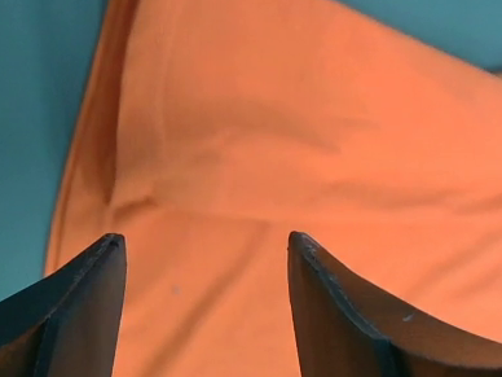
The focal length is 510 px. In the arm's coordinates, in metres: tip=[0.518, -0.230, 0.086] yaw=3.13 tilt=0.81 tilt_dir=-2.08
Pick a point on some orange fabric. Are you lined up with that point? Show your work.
Orange fabric: at (254, 112)
Going straight down, the gripper lands at: (141, 206)
Error right in the image ~ 0.049 m
Error up in the image ~ 0.037 m
Image right, in the arm's axes = (cos(yaw), sin(yaw)) = (cos(3.13), sin(3.13)) = (-1.000, 0.012)
Image up, in the arm's axes = (-sin(yaw), cos(yaw)) = (-0.012, -1.000)
Move = error right * image right + error up * image up = 0.049 * (-1.000, 0.012) + 0.037 * (-0.012, -1.000) = (-0.049, -0.036) m
Target = tip + move = (0.518, -0.230) + (-0.049, -0.036) = (0.469, -0.266) m
Length of the move = sqrt((-0.049)**2 + (-0.036)**2) = 0.061 m
Lined up (within 0.02 m)? 0.061 >= 0.02, so no
